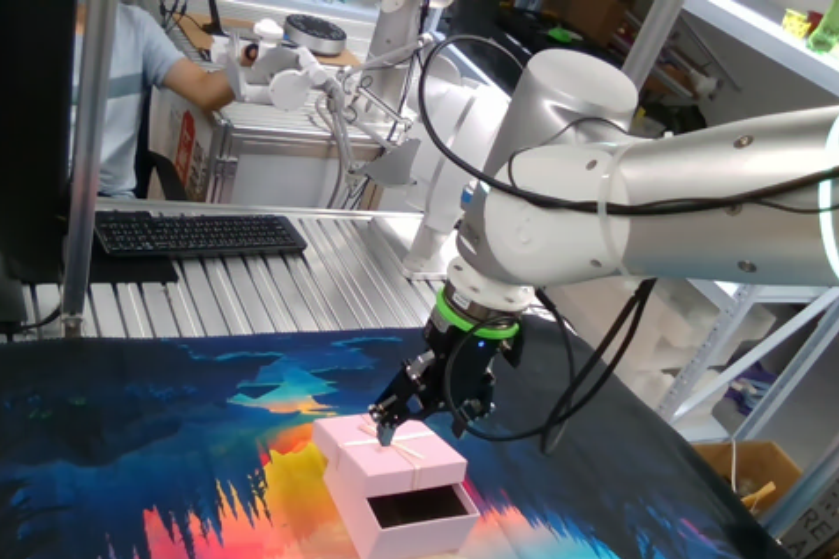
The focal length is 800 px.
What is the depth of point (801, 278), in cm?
44.0
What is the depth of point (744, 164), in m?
0.437
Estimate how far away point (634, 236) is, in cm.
49.4
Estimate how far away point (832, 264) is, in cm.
41.6
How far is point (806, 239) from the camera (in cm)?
41.7
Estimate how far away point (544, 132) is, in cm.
65.1
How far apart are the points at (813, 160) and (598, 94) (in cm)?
24.1
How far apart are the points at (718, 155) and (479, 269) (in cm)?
31.1
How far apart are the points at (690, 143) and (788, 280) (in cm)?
9.7
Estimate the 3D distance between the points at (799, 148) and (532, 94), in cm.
27.8
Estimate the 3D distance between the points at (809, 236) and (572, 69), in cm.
27.4
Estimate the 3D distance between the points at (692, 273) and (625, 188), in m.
0.066
